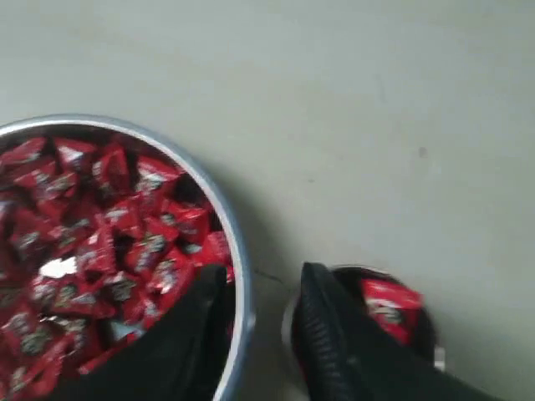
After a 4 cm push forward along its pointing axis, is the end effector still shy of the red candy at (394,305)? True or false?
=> true
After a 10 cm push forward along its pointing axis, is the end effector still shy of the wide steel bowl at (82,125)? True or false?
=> true
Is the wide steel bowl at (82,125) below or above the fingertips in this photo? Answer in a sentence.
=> In the photo, the wide steel bowl at (82,125) is above the fingertips.
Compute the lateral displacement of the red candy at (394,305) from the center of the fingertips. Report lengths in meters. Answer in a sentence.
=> Measured sideways from the fingers, the position of the red candy at (394,305) is 0.058 m right.
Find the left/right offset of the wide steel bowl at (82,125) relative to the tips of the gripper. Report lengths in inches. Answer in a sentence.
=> The left/right displacement of the wide steel bowl at (82,125) relative to the tool tip is 4.6 in left.
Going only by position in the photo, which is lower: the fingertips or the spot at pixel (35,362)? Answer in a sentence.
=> In the photo, the spot at pixel (35,362) appears lower than the fingertips.
